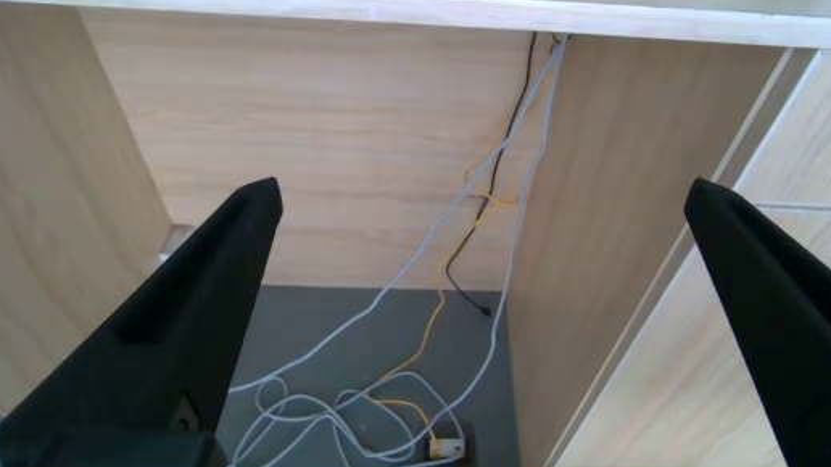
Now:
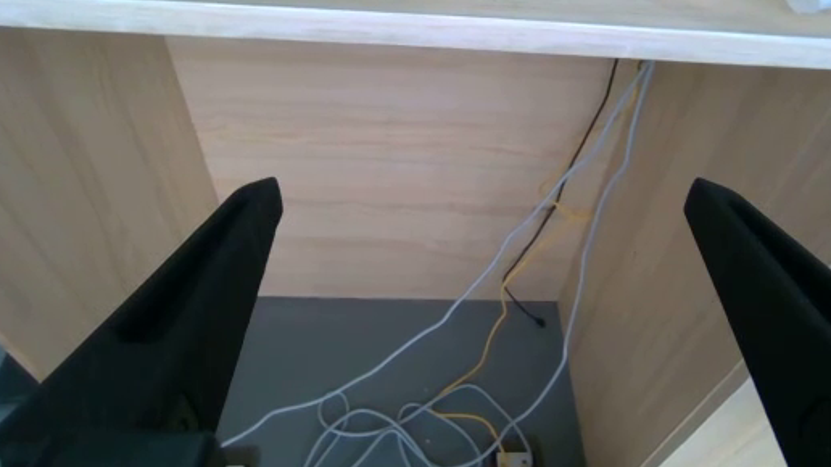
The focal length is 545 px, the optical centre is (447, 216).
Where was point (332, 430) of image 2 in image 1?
[268, 415]
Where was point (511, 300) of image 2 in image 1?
[454, 289]
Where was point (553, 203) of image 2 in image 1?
[487, 190]
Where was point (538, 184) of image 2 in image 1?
[471, 170]
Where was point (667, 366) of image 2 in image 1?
[572, 350]
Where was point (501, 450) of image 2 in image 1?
[432, 435]
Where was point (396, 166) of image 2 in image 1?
[327, 151]
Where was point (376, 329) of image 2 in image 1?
[320, 315]
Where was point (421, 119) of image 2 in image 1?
[345, 104]
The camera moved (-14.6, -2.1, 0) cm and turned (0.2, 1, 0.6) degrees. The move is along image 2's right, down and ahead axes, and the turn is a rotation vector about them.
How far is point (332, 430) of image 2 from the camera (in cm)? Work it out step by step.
Same point in image 1: (268, 415)
Lens distortion: small
Corrected for the turn = (268, 415) rotated by (-0.2, -1, -0.6) degrees = (259, 420)
Shift in x = 259 - 332 = -73 px
Pixels from centre = 259 - 447 = -188 px
Depth = (focal length · move right - pixels from centre · move ahead) / shift = (545 · (-14.6) - (-188) · 0) / (-73) = (-7957 - 0) / (-73) = -7957 / (-73) = 109.0 cm
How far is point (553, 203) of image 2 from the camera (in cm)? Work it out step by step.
Same point in image 1: (487, 190)
Lens distortion: small
Corrected for the turn = (487, 190) rotated by (-0.2, -1, -0.6) degrees = (477, 192)
Shift in x = 477 - 553 = -76 px
Pixels from centre = 477 - 447 = 30 px
Depth = (focal length · move right - pixels from centre · move ahead) / shift = (545 · (-14.6) - 30 · 0) / (-76) = (-7957 - 0) / (-76) = -7957 / (-76) = 104.7 cm
